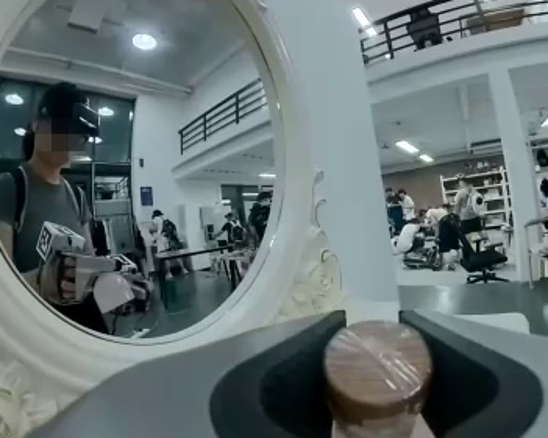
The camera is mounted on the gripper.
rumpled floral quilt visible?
no

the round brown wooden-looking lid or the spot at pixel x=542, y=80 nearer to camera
round brown wooden-looking lid

